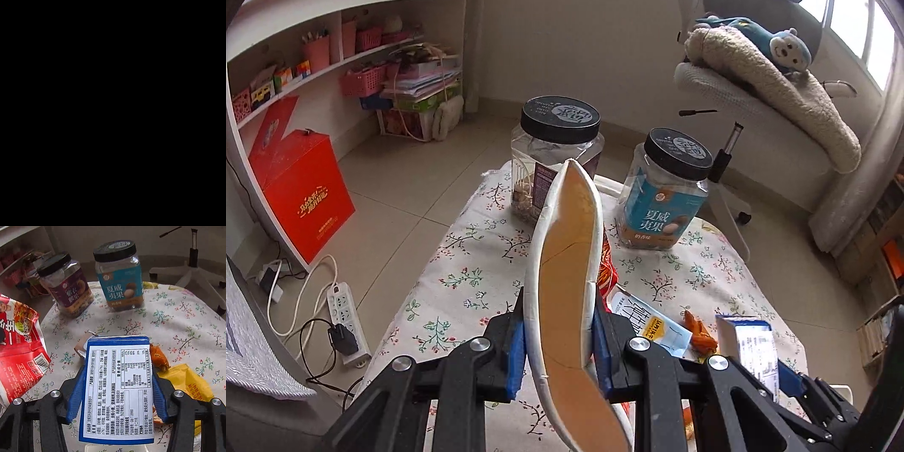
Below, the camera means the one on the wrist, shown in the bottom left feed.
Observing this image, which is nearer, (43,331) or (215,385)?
(215,385)

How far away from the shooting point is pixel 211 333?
237 mm

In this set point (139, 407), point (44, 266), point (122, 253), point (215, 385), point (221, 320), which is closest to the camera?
point (139, 407)

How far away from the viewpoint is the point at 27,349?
0.505 ft

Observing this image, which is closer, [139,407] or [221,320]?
[139,407]

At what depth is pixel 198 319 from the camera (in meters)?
0.270

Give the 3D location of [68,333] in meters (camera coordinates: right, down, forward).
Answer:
(-0.113, -0.013, 0.332)

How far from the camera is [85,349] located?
255 millimetres

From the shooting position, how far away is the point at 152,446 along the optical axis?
15.2 cm

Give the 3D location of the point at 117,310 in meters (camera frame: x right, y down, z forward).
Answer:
(0.011, -0.072, 0.336)

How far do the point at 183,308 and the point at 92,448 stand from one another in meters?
0.354

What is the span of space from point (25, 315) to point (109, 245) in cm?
23.1

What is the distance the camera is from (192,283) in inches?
28.69

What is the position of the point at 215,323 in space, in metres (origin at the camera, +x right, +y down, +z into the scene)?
(0.270, -0.040, 0.280)

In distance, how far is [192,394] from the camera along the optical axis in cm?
16.9

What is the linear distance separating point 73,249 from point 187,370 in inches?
51.03

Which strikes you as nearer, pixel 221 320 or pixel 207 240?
pixel 221 320

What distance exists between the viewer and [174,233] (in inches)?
28.50

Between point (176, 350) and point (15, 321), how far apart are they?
0.911 feet

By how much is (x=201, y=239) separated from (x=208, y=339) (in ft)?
3.408

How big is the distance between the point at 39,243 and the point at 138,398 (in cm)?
141.3

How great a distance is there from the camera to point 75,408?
78mm

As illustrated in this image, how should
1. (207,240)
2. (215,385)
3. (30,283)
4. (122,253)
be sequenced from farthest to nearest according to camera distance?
1. (30,283)
2. (207,240)
3. (122,253)
4. (215,385)
